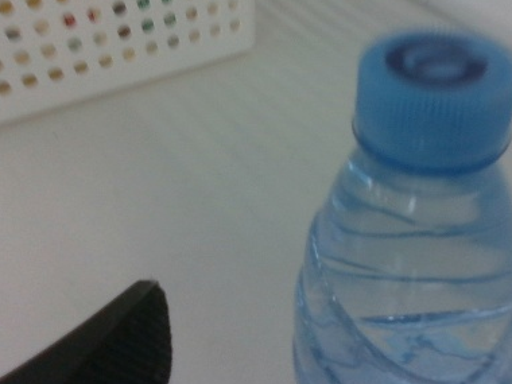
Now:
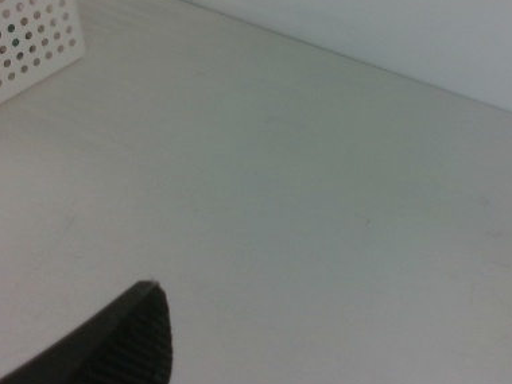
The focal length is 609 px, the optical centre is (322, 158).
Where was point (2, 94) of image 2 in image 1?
[109, 79]
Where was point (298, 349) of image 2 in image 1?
out of view
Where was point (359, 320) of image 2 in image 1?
out of view
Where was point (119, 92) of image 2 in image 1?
[275, 110]
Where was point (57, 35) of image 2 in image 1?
[213, 9]
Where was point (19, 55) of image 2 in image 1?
[148, 27]
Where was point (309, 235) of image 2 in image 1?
out of view
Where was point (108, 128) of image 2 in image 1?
[235, 165]
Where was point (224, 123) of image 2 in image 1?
[427, 203]
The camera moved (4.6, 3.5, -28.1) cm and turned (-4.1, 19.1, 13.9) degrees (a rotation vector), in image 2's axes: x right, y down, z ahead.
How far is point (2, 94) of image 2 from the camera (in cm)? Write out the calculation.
Match in image 1: (109, 79)
Lens distortion: small
With the camera's turn undone = (109, 79) rotated by (4.1, -19.1, -13.9) degrees = (-185, 107)
Shift in x = -185 - 2 = -187 px
Pixels from centre = -185 - 322 = -507 px
Depth = (focal length * move right - pixels from centre * move ahead) / shift = (609 * 4.6 - (-507) * (-28.1)) / (-187) = (2801.4 - 14246.7) / (-187) = -11445.3 / (-187) = 61.2 cm
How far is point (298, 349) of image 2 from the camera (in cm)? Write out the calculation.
Match in image 1: out of view, so can't triangulate
Depth by eye: about 42.7 cm
